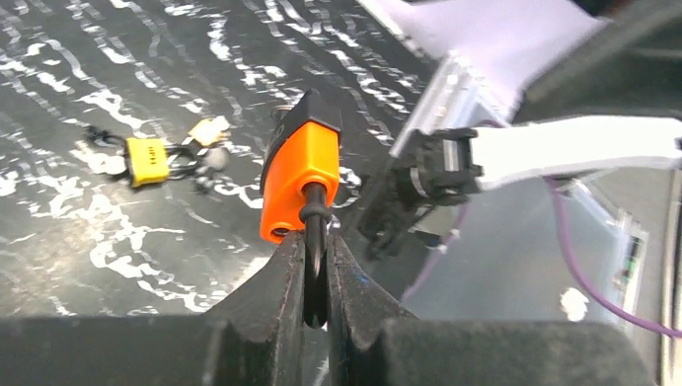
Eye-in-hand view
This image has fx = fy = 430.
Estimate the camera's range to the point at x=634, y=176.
242 centimetres
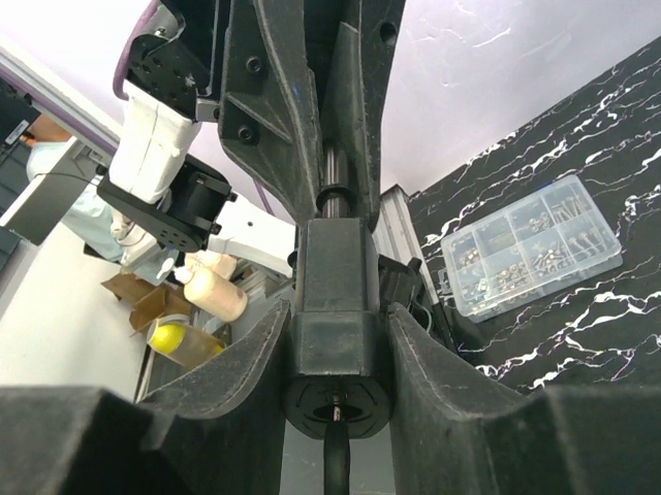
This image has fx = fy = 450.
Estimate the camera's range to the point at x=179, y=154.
41 centimetres
